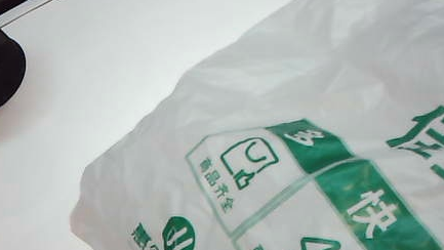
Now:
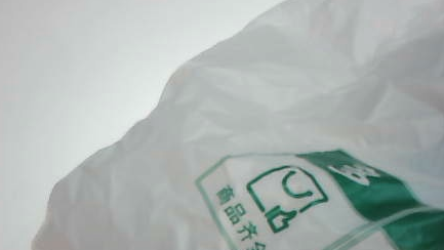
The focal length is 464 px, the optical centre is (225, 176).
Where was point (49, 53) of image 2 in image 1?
[133, 57]
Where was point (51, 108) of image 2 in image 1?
[133, 103]
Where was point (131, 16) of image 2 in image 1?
[203, 26]
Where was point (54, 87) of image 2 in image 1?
[136, 86]
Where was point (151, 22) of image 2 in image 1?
[219, 30]
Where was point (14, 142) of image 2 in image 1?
[102, 131]
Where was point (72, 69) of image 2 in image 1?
[151, 70]
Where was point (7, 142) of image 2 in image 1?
[97, 131]
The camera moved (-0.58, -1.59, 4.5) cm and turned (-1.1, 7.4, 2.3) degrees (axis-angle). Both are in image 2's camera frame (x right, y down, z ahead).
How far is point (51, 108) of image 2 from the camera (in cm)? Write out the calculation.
Same point in image 1: (133, 103)
Lens distortion: small
Without the rotation = (133, 103) rotated by (1.1, -7.4, -2.3) degrees = (65, 96)
Disparity in x = 65 - 51 = 14 px
Pixels from centre = 65 - 225 = -160 px
Depth = (focal length * move right - pixels from centre * move ahead) / disparity = (464 * (-0.58) - (-160) * 4.5) / 14 = (-269.12 - (-720)) / 14 = 450.88 / 14 = 32.2 cm
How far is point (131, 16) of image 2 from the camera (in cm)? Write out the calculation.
Same point in image 1: (203, 26)
Lens distortion: small
Without the rotation = (203, 26) rotated by (1.1, -7.4, -2.3) degrees = (136, 16)
Disparity in x = 136 - 131 = 5 px, too small to triangulate
Estimated depth: about 35.0 cm
